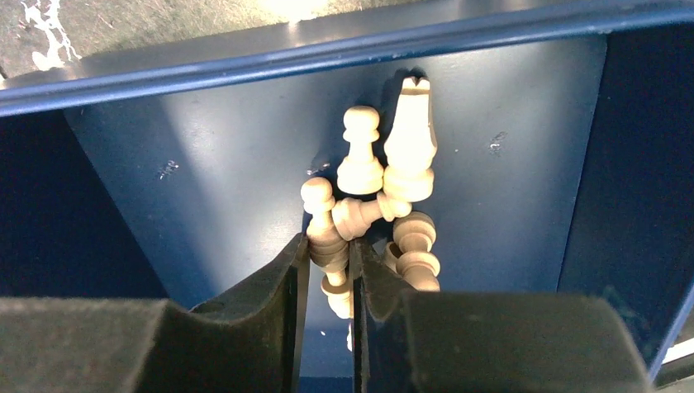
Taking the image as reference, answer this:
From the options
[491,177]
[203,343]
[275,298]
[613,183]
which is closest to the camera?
[203,343]

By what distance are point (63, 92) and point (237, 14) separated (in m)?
0.059

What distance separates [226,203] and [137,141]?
40mm

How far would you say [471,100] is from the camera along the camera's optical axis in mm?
115

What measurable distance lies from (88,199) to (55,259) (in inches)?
1.05

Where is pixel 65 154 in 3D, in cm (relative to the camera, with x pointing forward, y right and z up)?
(12.9, -10.2, 1.5)

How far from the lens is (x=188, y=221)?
0.501 ft

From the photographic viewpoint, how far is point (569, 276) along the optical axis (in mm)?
139

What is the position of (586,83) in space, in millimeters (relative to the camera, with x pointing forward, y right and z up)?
(109, 73, 35)

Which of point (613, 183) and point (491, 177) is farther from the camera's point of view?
point (491, 177)

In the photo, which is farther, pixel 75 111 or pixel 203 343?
pixel 75 111

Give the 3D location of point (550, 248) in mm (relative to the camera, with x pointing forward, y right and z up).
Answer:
(143, 82, -21)

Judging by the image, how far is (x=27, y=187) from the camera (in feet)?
0.374

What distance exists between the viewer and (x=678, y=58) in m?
0.075

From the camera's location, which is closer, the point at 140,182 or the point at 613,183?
the point at 613,183

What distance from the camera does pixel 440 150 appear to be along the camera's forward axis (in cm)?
12.5

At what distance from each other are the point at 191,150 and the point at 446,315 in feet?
0.411

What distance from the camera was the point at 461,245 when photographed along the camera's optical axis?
0.146 meters

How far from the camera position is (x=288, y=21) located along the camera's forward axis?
110 mm

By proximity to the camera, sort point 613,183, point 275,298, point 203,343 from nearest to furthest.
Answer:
point 203,343 < point 275,298 < point 613,183

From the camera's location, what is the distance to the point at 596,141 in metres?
0.113

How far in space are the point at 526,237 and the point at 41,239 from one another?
173 millimetres

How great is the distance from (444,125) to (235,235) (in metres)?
0.097
